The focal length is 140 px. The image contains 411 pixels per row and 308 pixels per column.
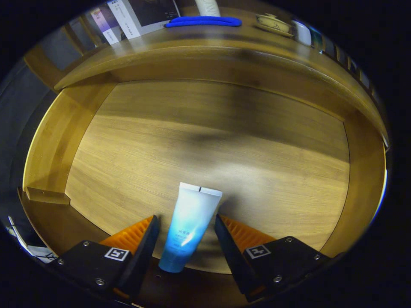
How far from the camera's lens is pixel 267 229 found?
0.429ft

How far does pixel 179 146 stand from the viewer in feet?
0.55

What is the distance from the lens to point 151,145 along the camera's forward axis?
6.71 inches

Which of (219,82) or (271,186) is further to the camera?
(219,82)

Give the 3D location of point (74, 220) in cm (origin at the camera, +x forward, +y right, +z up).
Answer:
(10.8, -17.9, -10.7)

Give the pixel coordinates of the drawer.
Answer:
(366, 171)

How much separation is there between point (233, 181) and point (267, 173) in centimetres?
4.3

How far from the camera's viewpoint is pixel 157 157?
0.17 m

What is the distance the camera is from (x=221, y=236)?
0.11 meters

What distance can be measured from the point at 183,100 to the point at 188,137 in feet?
0.22

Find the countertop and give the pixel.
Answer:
(205, 42)

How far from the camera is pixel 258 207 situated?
0.14m

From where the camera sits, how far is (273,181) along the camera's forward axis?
0.15 meters

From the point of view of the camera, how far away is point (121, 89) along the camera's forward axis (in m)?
0.21

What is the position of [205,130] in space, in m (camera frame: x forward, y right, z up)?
(0.173, 0.001, 0.033)

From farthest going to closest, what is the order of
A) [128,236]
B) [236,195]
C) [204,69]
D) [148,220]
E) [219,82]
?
[219,82] > [204,69] > [236,195] > [148,220] > [128,236]

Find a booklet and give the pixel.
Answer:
(139,14)

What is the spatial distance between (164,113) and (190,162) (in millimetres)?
91

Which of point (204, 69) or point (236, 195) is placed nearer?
point (236, 195)

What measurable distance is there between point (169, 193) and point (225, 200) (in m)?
0.06

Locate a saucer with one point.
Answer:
(272,23)
